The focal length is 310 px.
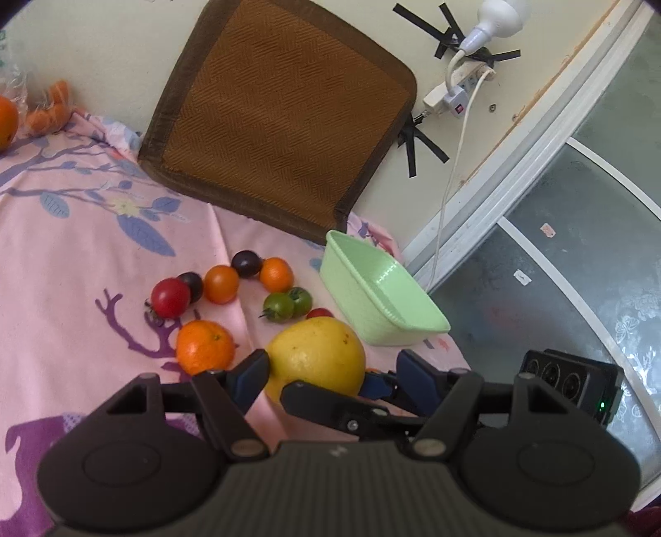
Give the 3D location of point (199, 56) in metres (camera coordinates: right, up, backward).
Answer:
(-0.186, 0.306, -0.299)

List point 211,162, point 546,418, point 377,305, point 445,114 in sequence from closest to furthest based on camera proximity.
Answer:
1. point 546,418
2. point 377,305
3. point 211,162
4. point 445,114

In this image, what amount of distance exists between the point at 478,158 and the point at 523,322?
0.401 metres

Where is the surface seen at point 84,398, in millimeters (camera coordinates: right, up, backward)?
(-136, -61, -114)

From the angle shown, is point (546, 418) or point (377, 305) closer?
point (546, 418)

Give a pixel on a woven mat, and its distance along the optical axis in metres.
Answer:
(281, 120), 0.412 metres

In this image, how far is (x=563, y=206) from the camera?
0.518 meters

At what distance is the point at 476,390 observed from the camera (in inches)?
3.33

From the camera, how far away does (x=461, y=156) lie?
628 millimetres

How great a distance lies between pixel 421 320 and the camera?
0.449m

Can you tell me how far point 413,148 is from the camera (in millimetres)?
561

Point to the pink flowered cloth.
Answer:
(62, 248)

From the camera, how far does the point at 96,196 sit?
221 millimetres

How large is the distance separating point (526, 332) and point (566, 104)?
23.40 inches

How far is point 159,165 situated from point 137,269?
8.43 inches

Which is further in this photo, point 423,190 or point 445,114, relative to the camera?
point 423,190

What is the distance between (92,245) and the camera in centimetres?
18.5

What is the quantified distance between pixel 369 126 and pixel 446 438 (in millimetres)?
512

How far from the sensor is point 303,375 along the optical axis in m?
0.149

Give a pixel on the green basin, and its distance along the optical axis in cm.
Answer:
(384,285), 49.8 cm
